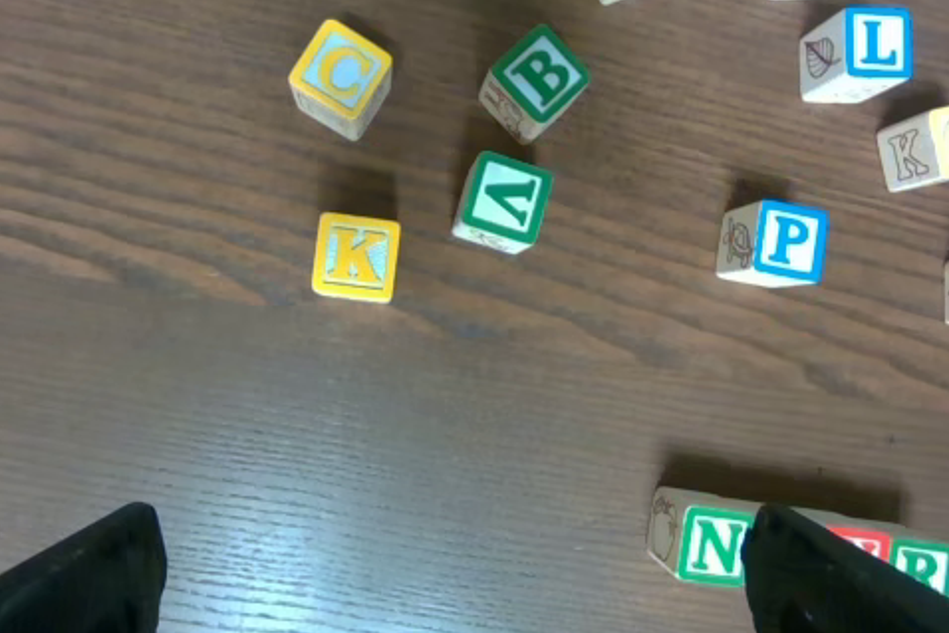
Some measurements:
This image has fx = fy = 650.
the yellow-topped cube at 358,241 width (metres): 0.029
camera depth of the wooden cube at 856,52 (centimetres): 26.6
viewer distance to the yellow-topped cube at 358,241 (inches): 9.5
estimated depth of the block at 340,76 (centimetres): 24.2
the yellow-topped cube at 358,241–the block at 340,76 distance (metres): 0.063
